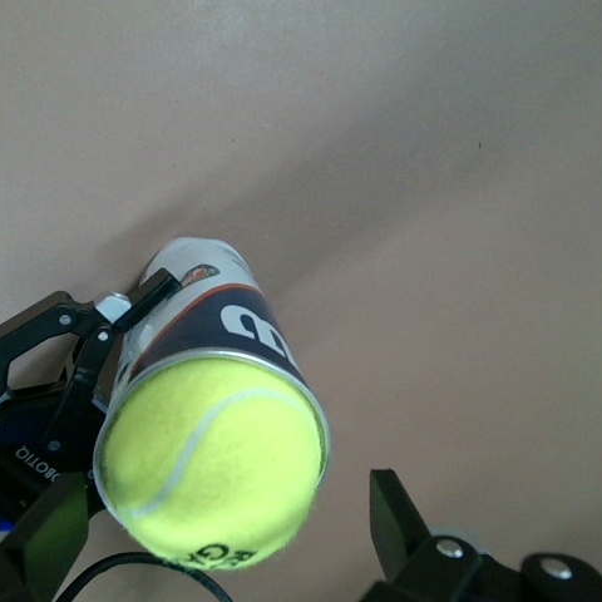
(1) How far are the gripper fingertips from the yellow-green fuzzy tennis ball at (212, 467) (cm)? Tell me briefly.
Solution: Straight-line range from the fingertips to the yellow-green fuzzy tennis ball at (212, 467): 3.0 centimeters.
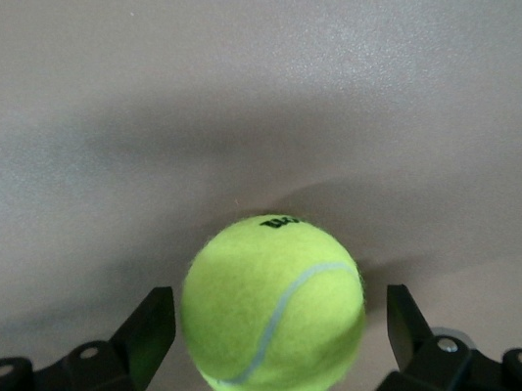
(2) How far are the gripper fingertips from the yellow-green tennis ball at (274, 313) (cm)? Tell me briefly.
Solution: Straight-line range from the fingertips to the yellow-green tennis ball at (274, 313): 4.6 centimeters.
